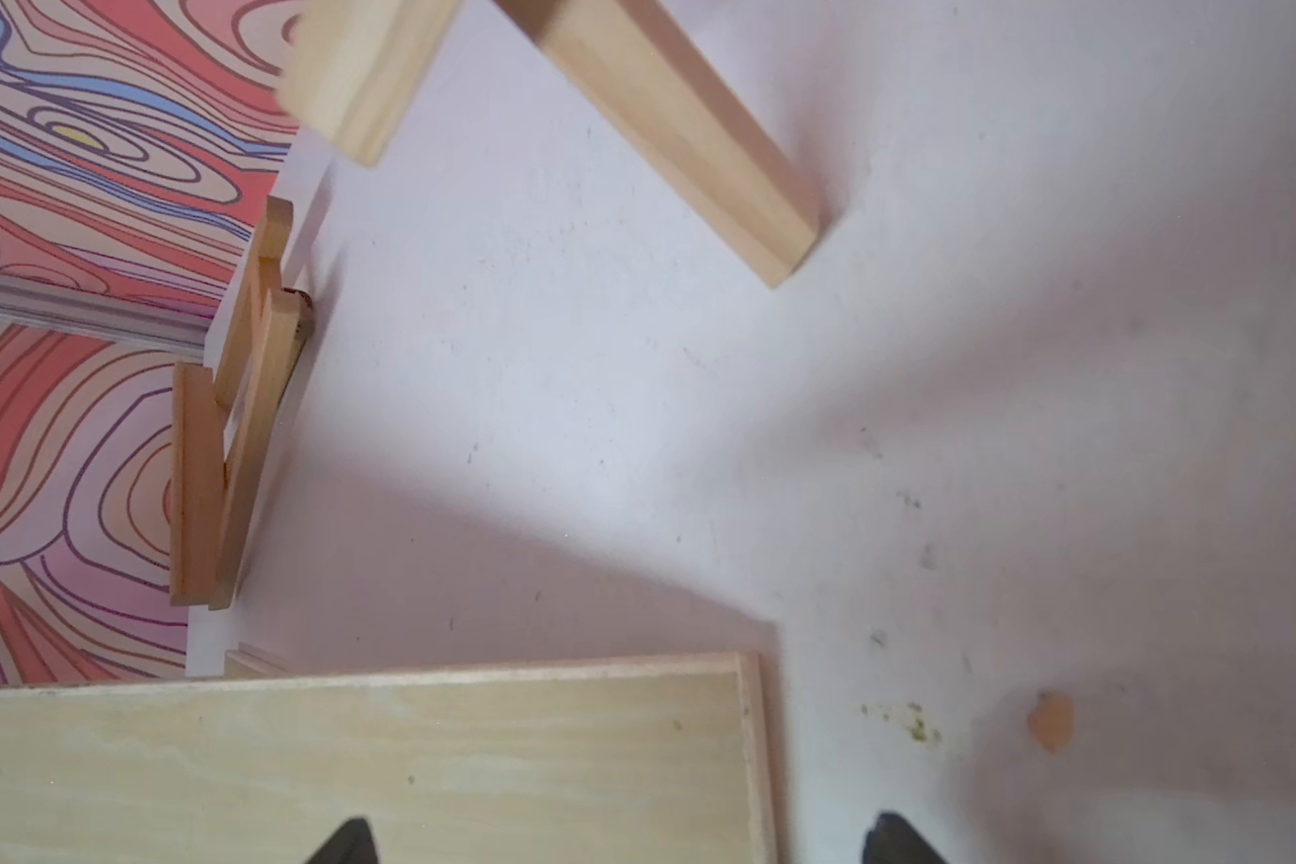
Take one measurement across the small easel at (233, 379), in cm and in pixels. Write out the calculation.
Real size ≈ 27.3 cm
Endpoints: (170, 594), (286, 201)
Size in the image = √((286 - 170)² + (594 - 201)²) = 410 px
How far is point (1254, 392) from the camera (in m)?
0.08
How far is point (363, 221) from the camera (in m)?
0.36
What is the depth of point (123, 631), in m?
0.72
